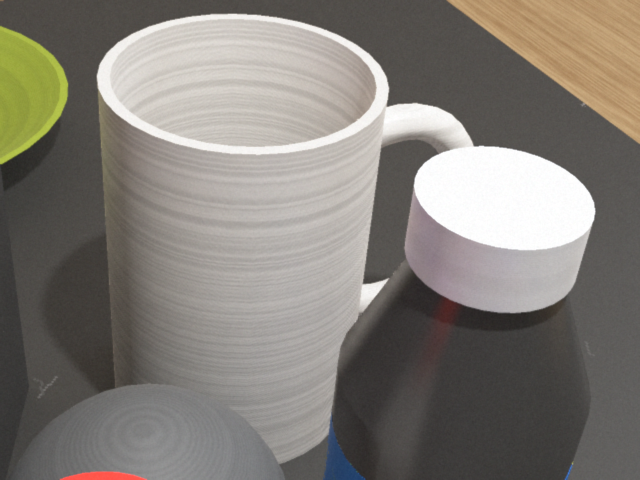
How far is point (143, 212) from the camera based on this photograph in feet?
0.808

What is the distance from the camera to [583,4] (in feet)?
7.876

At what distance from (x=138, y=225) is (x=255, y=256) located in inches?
1.19

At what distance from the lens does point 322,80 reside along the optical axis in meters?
0.286

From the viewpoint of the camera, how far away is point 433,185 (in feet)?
0.561

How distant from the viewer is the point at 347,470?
0.194 meters

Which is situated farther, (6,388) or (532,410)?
(6,388)

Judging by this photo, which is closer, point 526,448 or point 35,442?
point 526,448

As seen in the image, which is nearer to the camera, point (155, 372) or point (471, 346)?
point (471, 346)

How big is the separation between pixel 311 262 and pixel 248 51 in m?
0.071

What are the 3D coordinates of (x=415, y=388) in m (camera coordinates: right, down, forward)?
(0.016, 0.026, 0.176)

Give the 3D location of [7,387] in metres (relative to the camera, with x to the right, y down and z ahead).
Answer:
(-0.086, 0.040, 0.281)

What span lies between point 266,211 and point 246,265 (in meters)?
0.016

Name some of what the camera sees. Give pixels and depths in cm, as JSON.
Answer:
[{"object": "bottle", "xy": [471, 332], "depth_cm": 17.0}]

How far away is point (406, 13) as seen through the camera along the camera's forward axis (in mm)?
550

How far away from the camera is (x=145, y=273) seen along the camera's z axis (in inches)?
10.14

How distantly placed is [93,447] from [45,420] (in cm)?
9.7

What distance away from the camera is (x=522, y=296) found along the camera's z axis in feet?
0.540
